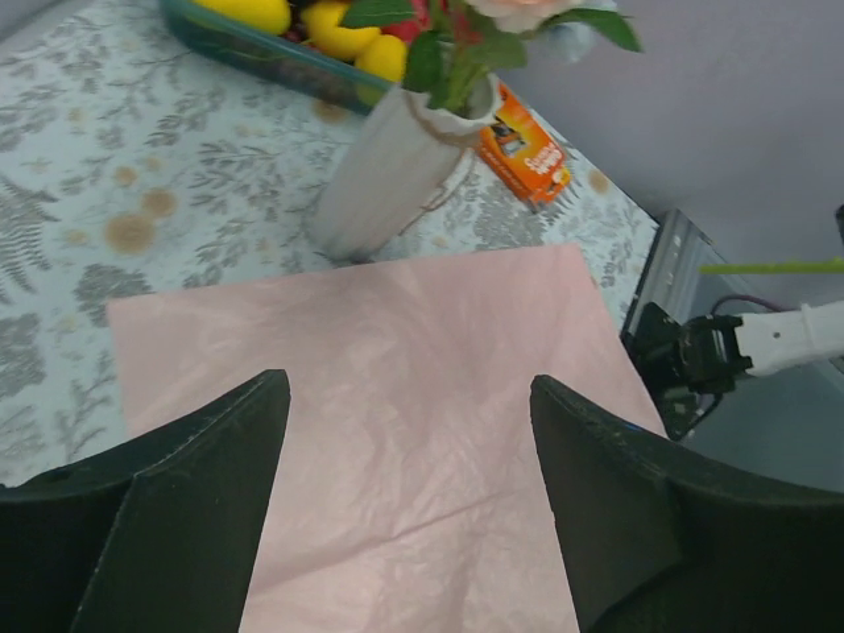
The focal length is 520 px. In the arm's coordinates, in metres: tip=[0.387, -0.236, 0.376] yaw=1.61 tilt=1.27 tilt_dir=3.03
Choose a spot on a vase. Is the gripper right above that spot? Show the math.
Vase: at (389, 178)
Going straight down, the gripper lands at: (237, 469)
Gap right in the image ≈ 0.068 m
Gap up in the image ≈ 0.213 m
Image right, in the arm's axes = (cos(yaw), sin(yaw)) = (cos(1.61), sin(1.61)) = (-0.039, 0.999)
Image up, in the arm's axes = (-sin(yaw), cos(yaw)) = (-0.999, -0.039)
Move = gap right × image right + gap up × image up = 0.068 × (-0.039, 0.999) + 0.213 × (-0.999, -0.039) = (-0.215, 0.060) m
Goal = tip + move = (0.387, -0.236) + (-0.215, 0.060) = (0.172, -0.176) m
Length of the move = √((-0.215)² + 0.060²) = 0.223 m
Lined up (within 0.02 m)? 0.223 ≥ 0.02, so no
